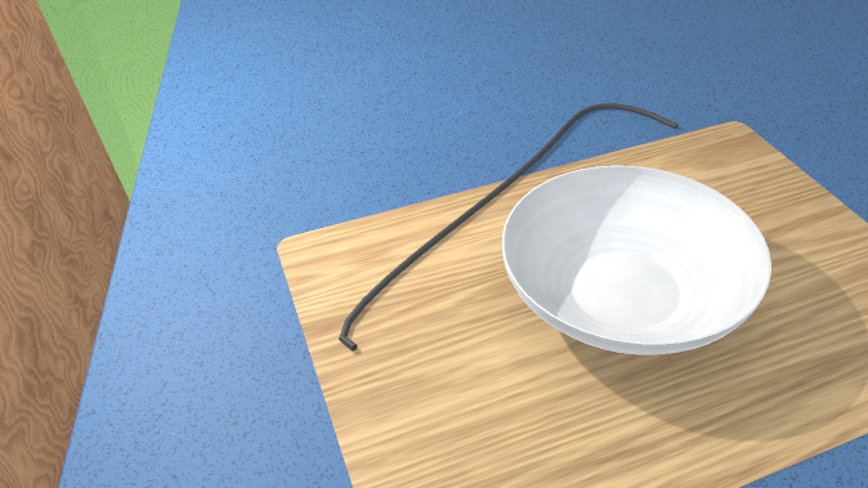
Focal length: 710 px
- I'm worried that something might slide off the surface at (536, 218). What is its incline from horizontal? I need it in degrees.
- approximately 48 degrees
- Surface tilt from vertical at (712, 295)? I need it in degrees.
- approximately 62 degrees
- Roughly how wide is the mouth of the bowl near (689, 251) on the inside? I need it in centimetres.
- approximately 16.5 centimetres
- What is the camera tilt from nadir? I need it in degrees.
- approximately 49 degrees
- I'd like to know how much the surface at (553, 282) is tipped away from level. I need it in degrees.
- approximately 25 degrees
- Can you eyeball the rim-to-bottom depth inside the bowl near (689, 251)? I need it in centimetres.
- approximately 4.1 centimetres
